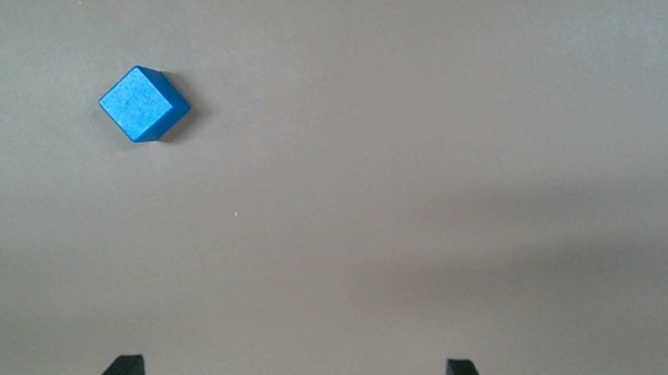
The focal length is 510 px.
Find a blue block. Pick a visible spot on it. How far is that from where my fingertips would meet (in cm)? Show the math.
Where the fingertips would meet: at (301, 371), depth: about 16.4 cm
Blue block: at (144, 104), depth: about 43.9 cm
Ahead = object depth - fingertip depth = 43.9 - 16.4 = 27.5 cm
Right of the fingertips: about -15.3 cm
Down from the fingertips: about -12.9 cm
Total distance = sqrt(ahead^2 + right^2 + down^2) = sqrt(27.5^2 + (-15.3)^2 + (-12.9)^2) = 34.0 cm
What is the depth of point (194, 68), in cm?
48.4
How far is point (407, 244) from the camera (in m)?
0.501
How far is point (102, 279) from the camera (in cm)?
51.3
